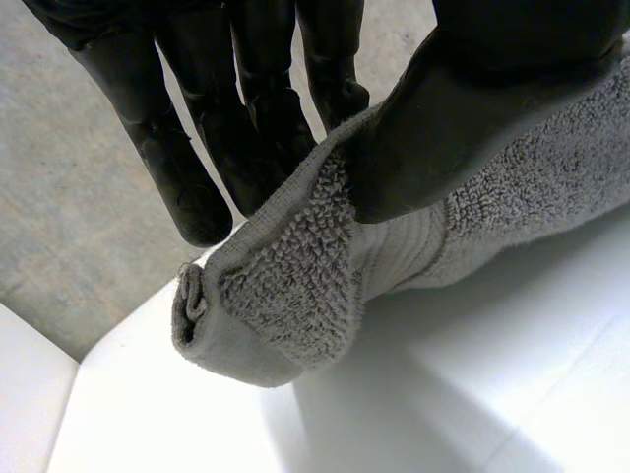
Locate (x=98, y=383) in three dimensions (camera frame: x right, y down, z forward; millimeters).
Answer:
(-268, 178, 472)

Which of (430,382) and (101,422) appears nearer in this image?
(430,382)

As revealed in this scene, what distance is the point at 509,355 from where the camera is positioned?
0.197 metres

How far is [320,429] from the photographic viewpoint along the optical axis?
0.749ft

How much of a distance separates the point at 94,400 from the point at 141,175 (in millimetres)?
313

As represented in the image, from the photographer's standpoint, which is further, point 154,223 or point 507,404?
point 154,223

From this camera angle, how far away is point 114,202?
572mm

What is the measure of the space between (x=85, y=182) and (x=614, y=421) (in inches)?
24.43

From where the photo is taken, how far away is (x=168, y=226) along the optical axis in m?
0.609

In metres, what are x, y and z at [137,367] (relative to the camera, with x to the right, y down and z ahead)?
(-0.207, 0.148, 0.445)

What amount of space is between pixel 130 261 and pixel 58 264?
96mm

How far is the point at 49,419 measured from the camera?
43.9cm

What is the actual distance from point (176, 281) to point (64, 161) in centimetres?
23.1

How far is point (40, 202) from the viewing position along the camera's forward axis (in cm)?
53.4

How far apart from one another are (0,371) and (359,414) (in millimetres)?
441

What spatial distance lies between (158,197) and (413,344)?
0.485 meters

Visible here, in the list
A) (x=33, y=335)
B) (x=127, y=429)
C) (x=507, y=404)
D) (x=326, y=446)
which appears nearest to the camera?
(x=507, y=404)

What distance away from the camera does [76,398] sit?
47.9 cm

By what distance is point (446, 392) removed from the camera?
0.660 feet

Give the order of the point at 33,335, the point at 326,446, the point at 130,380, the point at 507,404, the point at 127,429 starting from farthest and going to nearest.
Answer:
the point at 33,335 > the point at 130,380 > the point at 127,429 > the point at 326,446 > the point at 507,404

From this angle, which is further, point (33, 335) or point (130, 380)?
point (33, 335)

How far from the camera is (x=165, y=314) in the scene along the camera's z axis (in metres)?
0.520

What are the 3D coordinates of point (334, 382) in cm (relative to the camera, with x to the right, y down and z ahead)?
(1.2, 9.3, 25.0)
